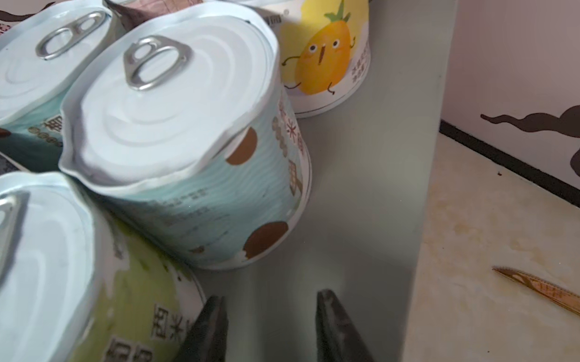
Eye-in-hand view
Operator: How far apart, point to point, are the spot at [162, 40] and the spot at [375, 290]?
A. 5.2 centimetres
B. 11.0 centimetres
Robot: B
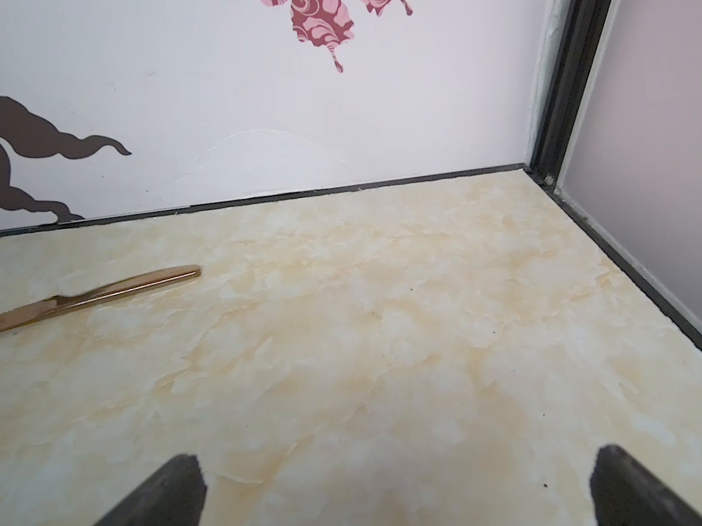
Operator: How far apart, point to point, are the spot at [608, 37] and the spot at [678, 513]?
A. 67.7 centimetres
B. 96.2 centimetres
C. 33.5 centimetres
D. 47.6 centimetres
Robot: D
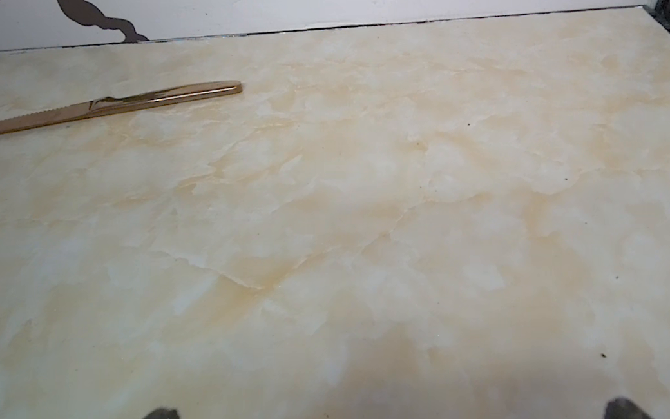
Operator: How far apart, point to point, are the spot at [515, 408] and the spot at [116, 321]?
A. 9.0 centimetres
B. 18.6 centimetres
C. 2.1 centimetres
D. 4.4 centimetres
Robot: B
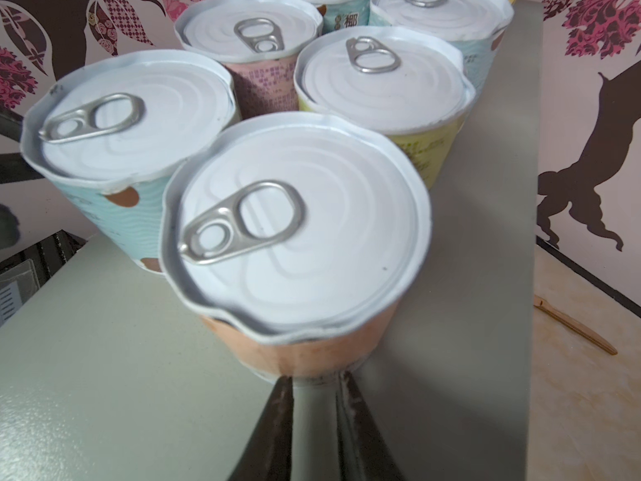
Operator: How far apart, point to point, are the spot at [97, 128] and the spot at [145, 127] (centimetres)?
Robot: 1.7 centimetres
